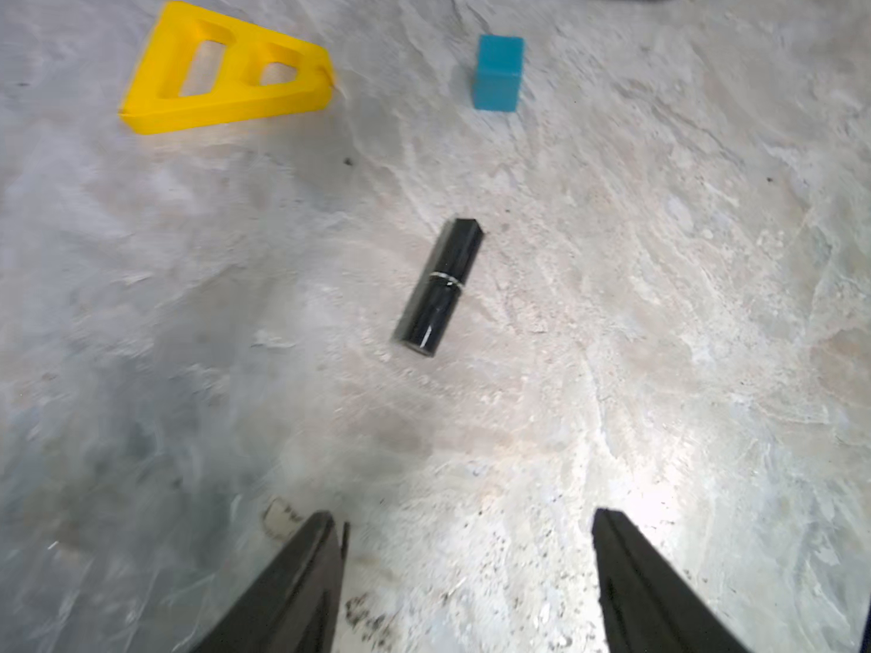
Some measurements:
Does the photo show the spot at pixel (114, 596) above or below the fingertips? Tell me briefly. In the photo, the spot at pixel (114, 596) is below the fingertips.
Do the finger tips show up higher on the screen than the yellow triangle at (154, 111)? No.
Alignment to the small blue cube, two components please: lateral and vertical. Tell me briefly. 0.8 inches right and 4.4 inches up, then it's aligned.
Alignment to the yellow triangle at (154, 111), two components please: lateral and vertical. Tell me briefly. 7.9 inches left and 3.1 inches up, then it's aligned.
